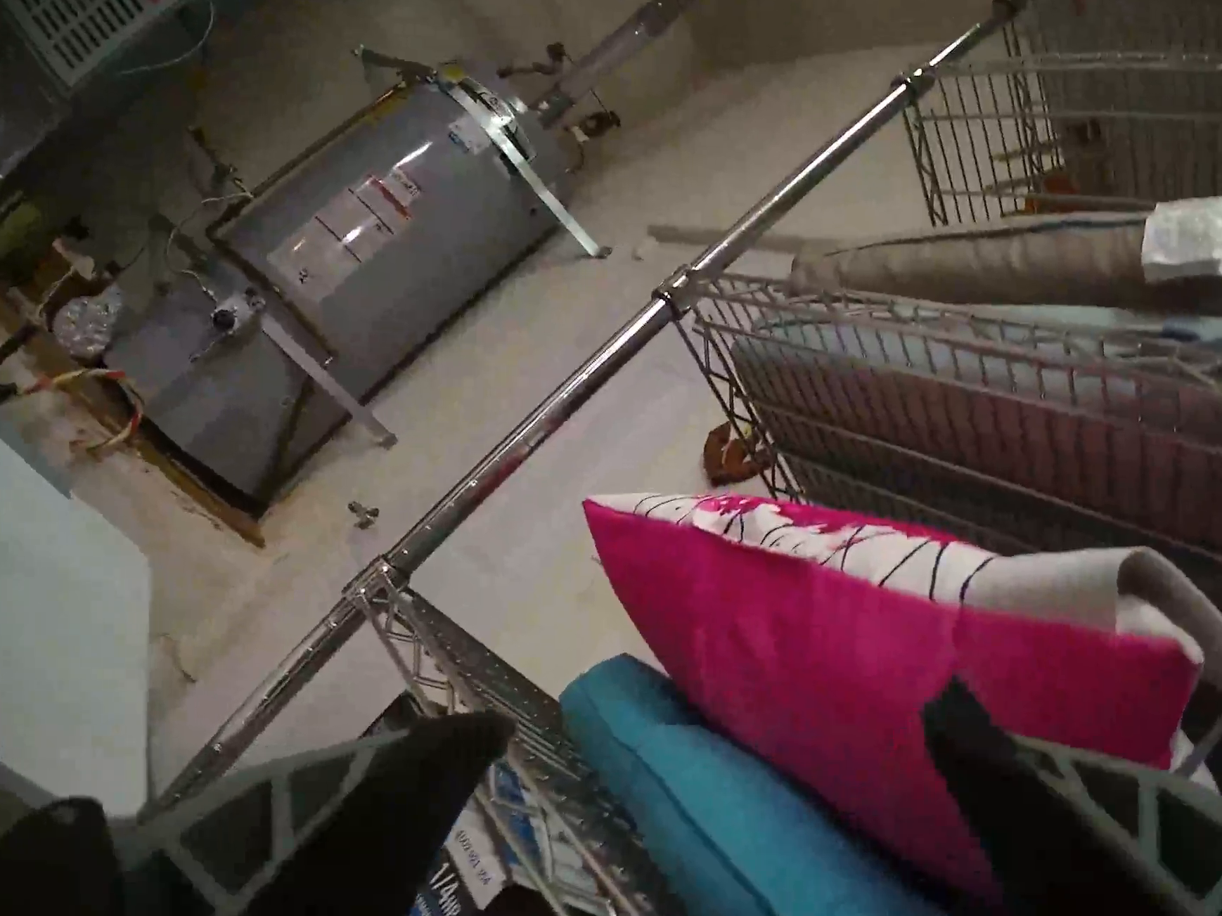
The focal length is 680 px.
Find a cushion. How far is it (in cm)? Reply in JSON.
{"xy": [811, 626], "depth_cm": 32.3}
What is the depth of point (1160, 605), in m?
0.20
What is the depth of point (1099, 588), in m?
0.21
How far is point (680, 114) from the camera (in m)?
2.55
